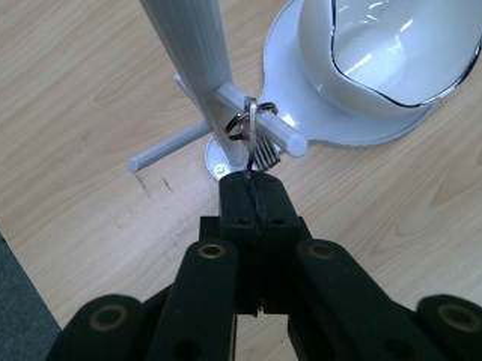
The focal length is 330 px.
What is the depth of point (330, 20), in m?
0.215
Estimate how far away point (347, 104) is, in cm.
25.6
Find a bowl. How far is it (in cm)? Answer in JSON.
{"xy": [390, 50], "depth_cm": 30.1}
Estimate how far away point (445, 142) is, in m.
0.300
